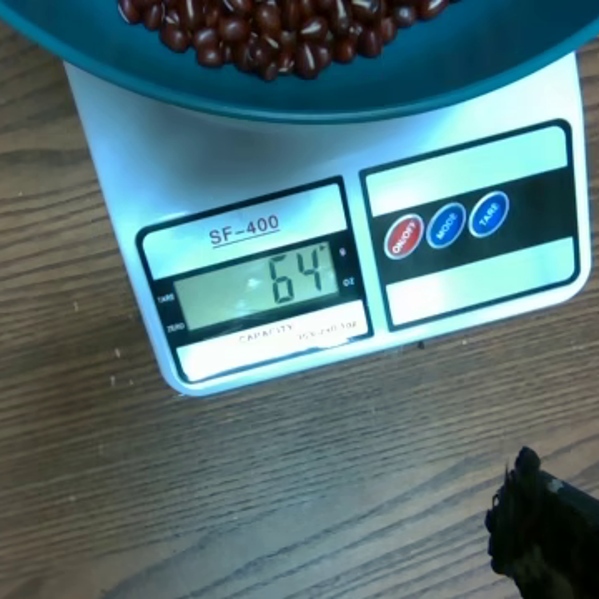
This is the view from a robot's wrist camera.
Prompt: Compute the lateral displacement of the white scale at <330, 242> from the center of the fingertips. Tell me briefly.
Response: 2.6 centimetres right, approximately.

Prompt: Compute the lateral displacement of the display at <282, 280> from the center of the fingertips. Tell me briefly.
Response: 1.0 centimetres right, approximately.

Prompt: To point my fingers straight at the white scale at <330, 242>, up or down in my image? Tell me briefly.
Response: Nudge it up.

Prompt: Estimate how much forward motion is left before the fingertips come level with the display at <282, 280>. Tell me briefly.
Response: Around 9.4 centimetres to go.

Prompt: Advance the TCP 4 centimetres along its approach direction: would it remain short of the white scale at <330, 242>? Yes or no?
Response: Yes.

